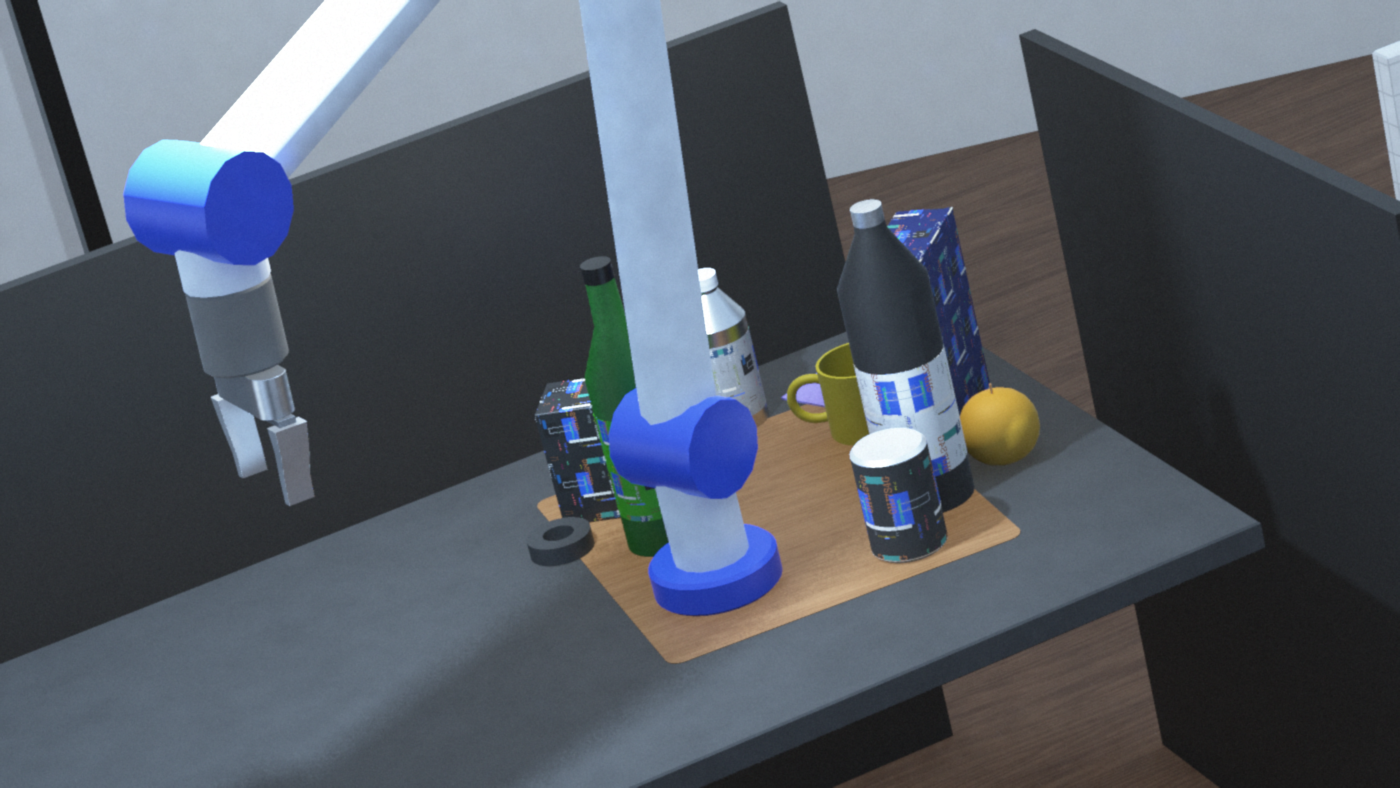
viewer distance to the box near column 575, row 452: 3.93m
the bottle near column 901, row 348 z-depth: 3.74m
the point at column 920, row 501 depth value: 3.71m
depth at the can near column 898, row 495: 3.70m
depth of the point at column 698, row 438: 3.66m
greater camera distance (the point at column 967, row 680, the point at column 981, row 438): The point at column 967, row 680
